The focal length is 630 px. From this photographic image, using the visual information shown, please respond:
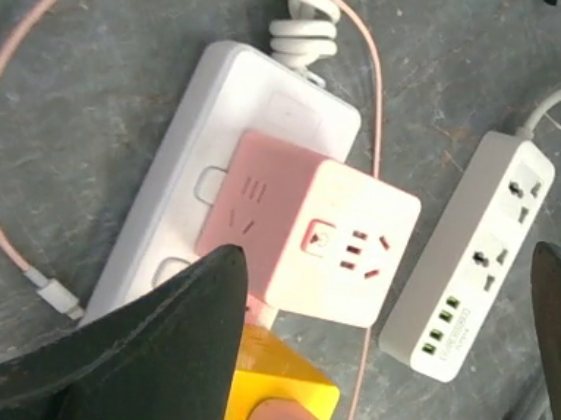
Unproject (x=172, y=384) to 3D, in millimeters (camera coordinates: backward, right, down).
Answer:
(-102, -16, 26)

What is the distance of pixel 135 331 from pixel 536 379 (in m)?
0.477

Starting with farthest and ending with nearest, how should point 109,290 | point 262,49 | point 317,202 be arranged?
point 262,49 → point 109,290 → point 317,202

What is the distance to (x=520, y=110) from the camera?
0.410 m

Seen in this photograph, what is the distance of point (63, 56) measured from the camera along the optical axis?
0.266 metres

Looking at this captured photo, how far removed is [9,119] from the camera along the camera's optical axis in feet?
0.864

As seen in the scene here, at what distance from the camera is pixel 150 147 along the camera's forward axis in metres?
0.293

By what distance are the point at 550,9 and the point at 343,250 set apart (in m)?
0.268

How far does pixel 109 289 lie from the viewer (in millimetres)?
283

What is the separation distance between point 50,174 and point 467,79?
0.789 feet

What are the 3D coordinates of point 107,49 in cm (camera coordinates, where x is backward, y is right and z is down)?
(-27.3, -7.0, -6.7)

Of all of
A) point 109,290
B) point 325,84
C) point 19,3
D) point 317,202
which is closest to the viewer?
point 317,202

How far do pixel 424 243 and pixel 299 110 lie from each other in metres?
0.149

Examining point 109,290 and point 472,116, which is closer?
point 109,290

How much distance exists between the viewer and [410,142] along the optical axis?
368 millimetres

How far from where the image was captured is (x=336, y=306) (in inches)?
9.90

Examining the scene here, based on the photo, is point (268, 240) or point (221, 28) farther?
point (221, 28)

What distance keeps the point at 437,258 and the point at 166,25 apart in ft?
0.682

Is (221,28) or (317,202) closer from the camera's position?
(317,202)

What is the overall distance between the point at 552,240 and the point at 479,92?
5.99 inches

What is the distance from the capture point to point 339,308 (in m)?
0.252

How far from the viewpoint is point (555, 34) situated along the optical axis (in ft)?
1.344

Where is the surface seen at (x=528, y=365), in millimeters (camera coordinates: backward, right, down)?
(-489, 199, 126)
